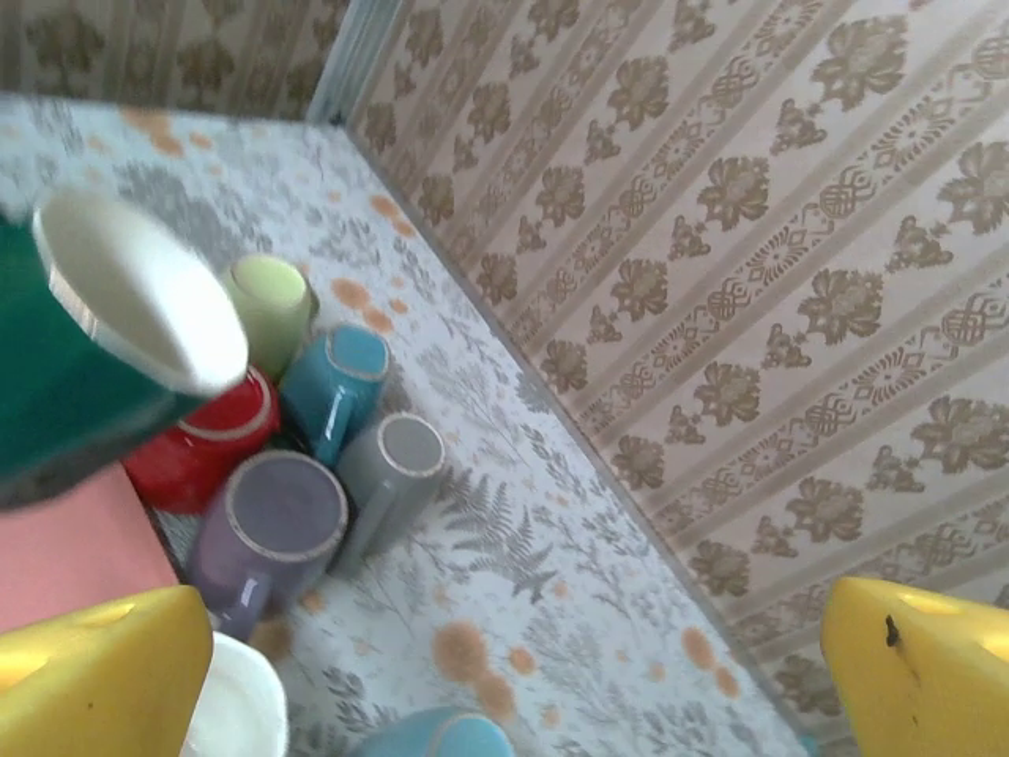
**Question:** Once the photo is flipped top to bottom, which side of the frame holds the light blue mug at (331, 390), left or right?
**Answer:** Left

**Question:** Would a small pan to the right move the light blue mug at (331, 390) closer to the edge of the picture?
**Answer:** Yes

